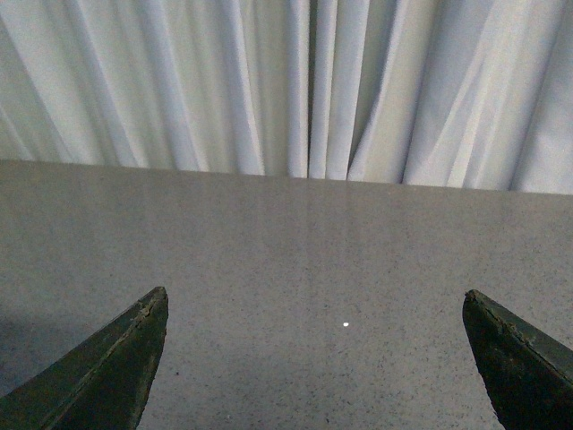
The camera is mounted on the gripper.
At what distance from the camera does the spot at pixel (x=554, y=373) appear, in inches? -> 2.7in
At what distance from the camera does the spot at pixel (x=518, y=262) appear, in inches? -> 17.9in
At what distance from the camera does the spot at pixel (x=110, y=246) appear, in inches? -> 20.2in
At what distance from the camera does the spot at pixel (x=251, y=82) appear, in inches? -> 23.9in
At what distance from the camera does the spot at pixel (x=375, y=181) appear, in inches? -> 26.2in
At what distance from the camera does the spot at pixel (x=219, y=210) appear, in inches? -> 23.3in
